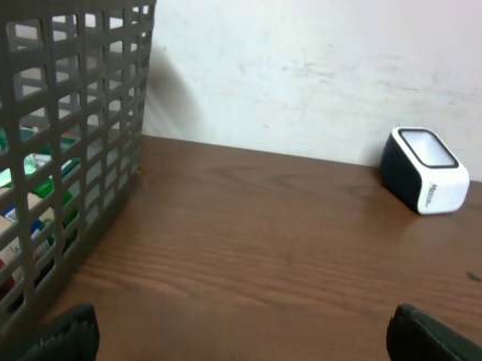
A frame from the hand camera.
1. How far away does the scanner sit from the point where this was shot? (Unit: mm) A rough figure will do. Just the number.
475
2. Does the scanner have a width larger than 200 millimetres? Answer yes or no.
No
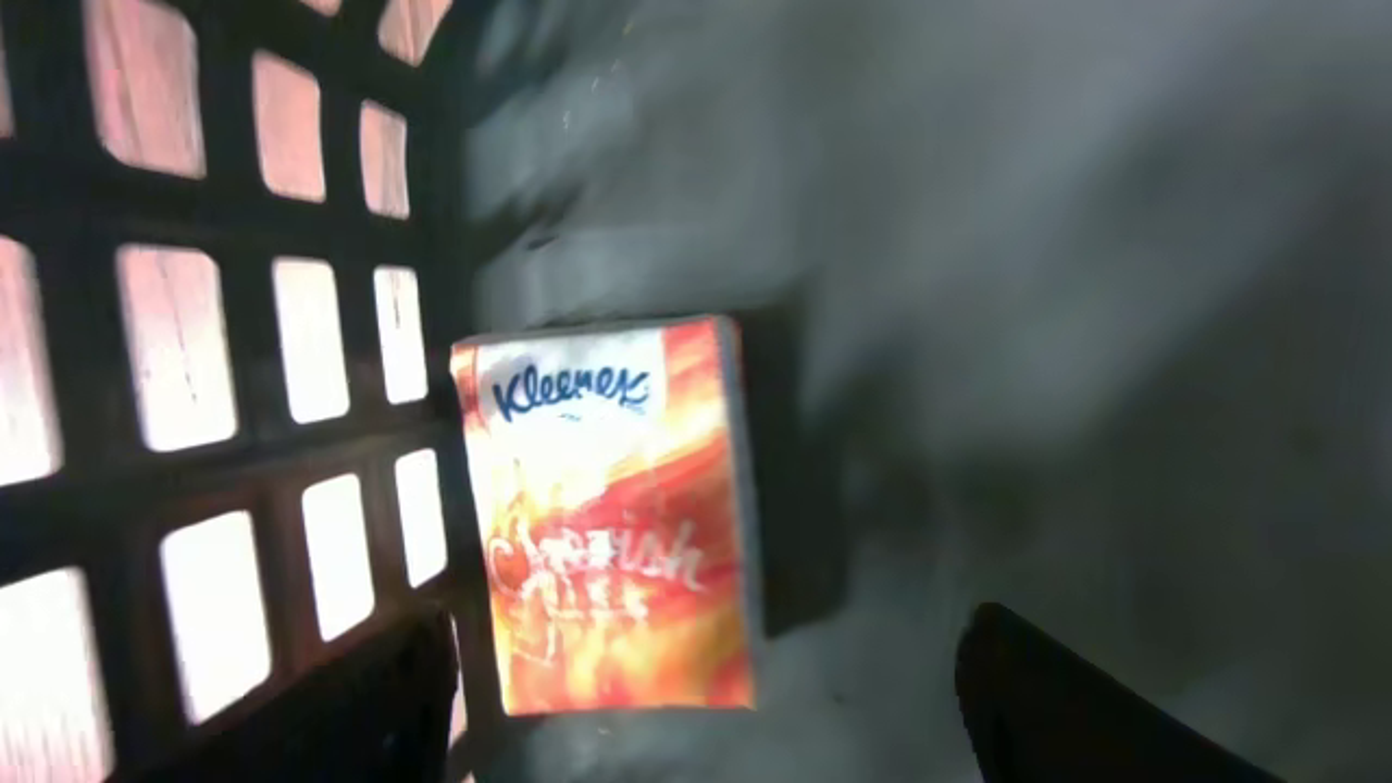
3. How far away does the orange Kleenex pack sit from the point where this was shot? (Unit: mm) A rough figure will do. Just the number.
126
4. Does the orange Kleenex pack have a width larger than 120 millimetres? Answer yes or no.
No
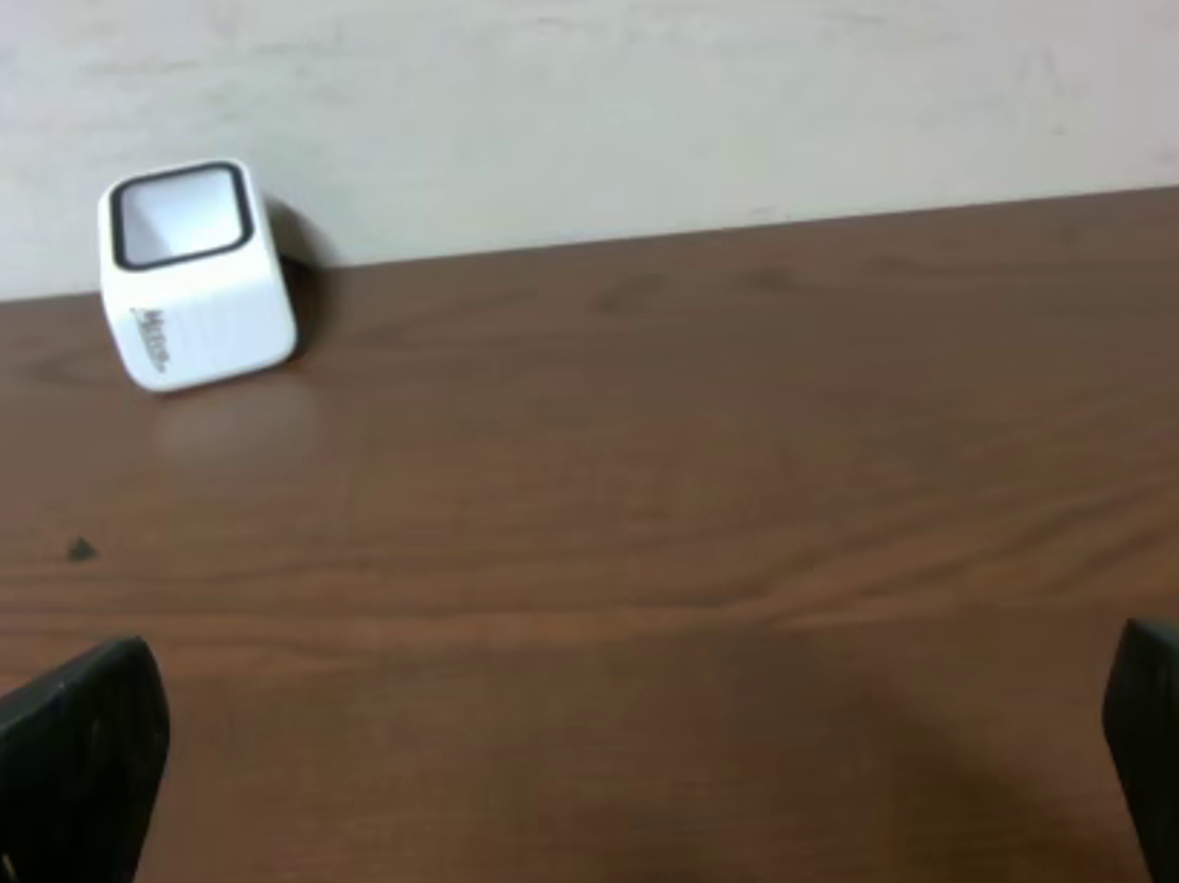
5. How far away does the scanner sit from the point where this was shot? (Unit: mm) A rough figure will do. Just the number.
466
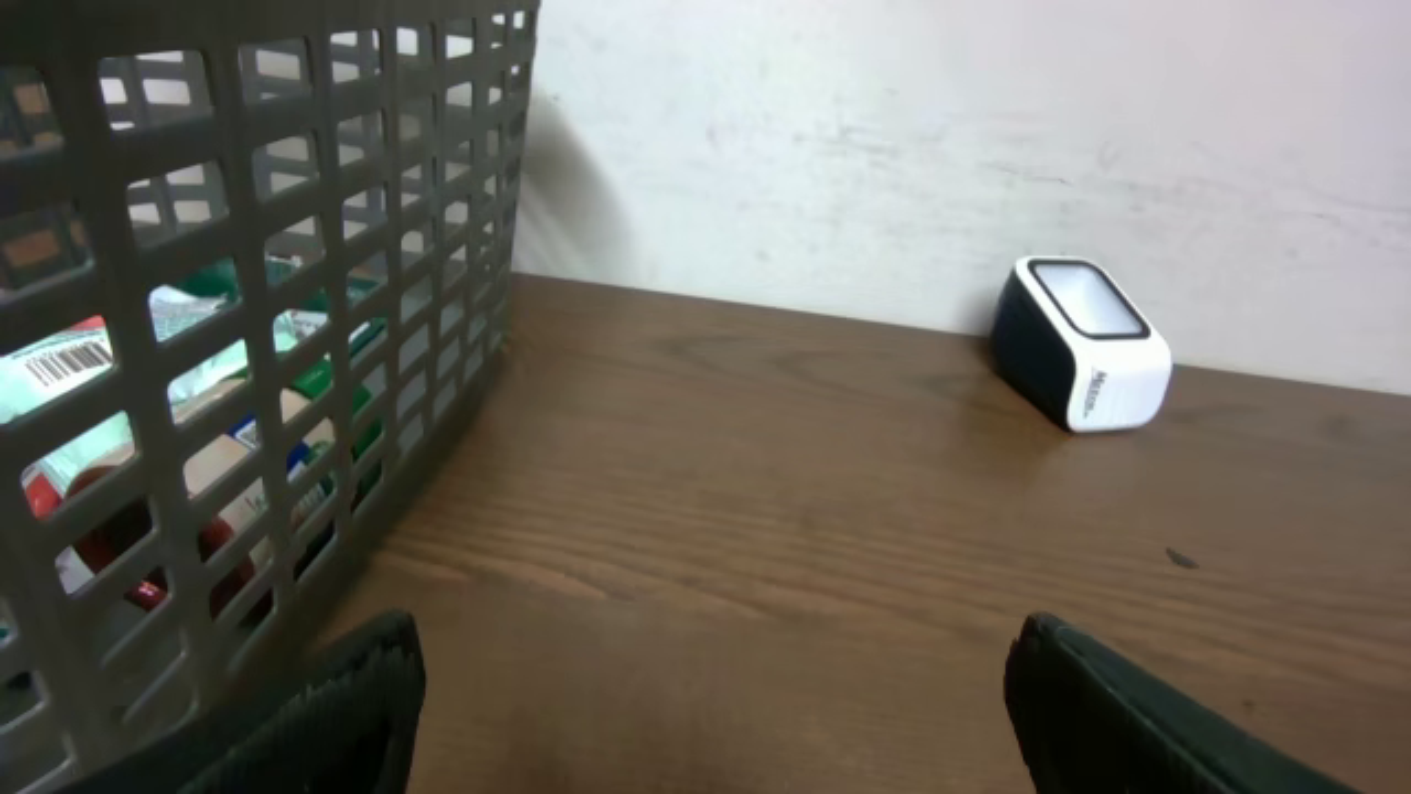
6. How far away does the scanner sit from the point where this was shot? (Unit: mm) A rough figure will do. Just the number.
475
